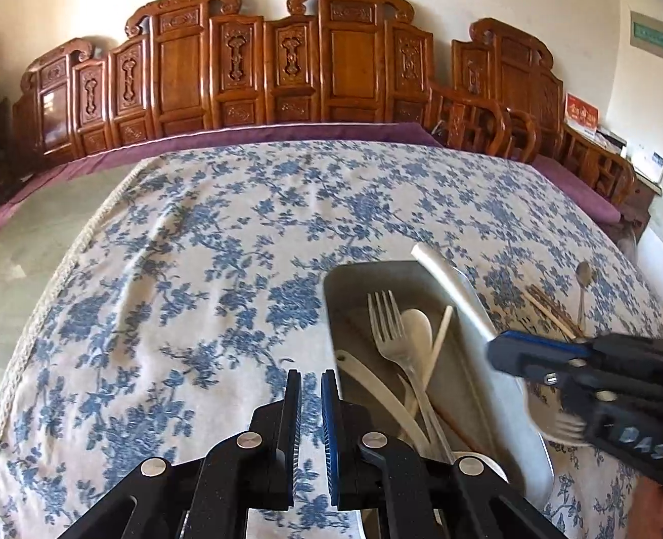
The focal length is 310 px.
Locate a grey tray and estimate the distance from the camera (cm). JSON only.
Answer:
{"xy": [337, 282], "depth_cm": 24.2}

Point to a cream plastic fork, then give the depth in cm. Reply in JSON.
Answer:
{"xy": [453, 288], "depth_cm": 16.7}

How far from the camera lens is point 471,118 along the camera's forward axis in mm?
874

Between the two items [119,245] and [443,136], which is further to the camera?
[443,136]

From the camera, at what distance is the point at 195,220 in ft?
1.263

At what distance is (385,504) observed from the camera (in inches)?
2.22

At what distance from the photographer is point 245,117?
1.132 metres

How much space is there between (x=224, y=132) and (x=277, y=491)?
1.231 meters

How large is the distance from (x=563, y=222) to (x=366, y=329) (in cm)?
50.3

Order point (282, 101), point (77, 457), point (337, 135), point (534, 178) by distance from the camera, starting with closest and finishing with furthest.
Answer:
point (77, 457) → point (534, 178) → point (337, 135) → point (282, 101)

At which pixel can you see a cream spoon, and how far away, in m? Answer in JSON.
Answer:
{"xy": [419, 328], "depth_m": 0.242}

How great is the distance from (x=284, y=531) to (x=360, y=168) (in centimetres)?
52.3

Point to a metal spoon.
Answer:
(583, 276)

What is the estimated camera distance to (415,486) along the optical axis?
58 mm

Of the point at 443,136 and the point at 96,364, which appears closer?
the point at 96,364

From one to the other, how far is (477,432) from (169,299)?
30.0 cm

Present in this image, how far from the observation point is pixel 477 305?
0.160 metres

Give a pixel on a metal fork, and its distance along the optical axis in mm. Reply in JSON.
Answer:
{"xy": [389, 328], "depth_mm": 241}

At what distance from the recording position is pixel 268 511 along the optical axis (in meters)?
0.147

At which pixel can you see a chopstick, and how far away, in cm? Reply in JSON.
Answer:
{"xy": [441, 338], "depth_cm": 23.1}

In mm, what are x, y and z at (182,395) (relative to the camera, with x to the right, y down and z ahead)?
(-113, 94, 203)

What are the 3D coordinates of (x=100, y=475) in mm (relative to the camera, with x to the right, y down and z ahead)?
(-167, 145, 140)

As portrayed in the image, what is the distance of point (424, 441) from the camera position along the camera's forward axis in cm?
17.0
